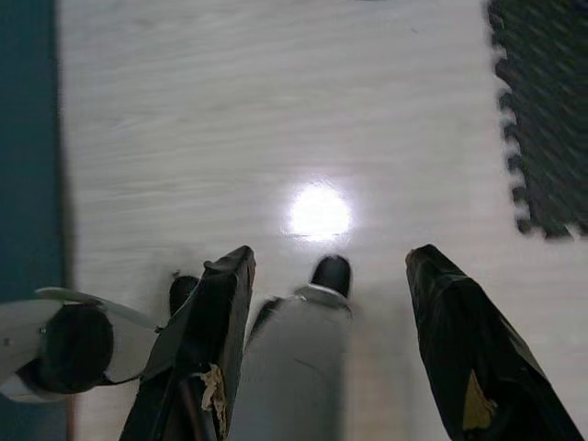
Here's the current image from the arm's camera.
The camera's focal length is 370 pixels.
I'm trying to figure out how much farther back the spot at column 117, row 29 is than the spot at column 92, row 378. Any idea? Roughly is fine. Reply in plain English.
Relative to the spot at column 92, row 378, the spot at column 117, row 29 is further back by 488 millimeters.
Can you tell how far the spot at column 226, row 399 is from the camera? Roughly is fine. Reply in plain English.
In this image, the depth of the spot at column 226, row 399 is roughly 69 millimeters.
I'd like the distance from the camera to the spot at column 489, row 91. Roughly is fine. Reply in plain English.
The distance between the lens and the spot at column 489, row 91 is 620 millimeters.
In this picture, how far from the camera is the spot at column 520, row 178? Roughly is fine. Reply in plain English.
The image puts the spot at column 520, row 178 at a depth of 602 millimeters.
